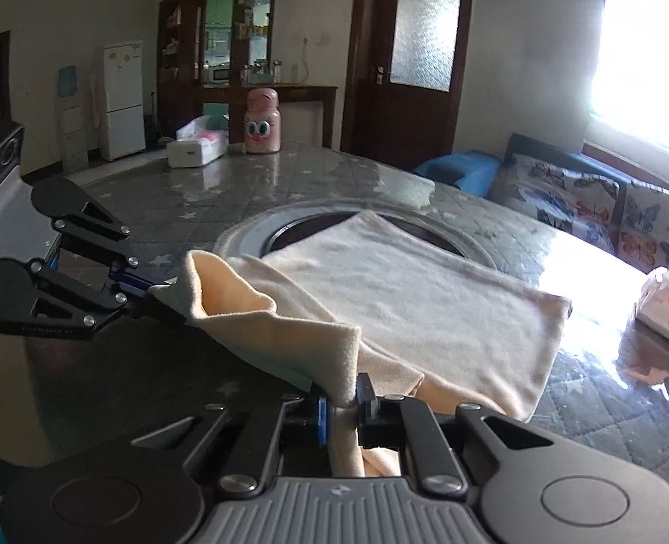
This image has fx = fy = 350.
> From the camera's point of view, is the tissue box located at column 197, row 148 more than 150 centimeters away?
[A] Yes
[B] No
[B]
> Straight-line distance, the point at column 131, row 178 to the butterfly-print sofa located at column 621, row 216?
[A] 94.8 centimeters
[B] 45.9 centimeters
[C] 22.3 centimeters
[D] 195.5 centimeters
[D]
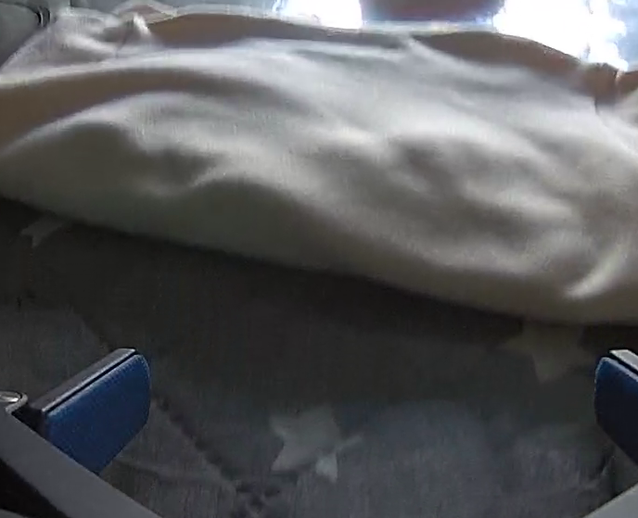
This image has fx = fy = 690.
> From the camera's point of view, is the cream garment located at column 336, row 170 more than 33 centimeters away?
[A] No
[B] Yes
[A]
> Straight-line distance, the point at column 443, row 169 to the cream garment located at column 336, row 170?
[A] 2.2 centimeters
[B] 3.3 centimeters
[B]
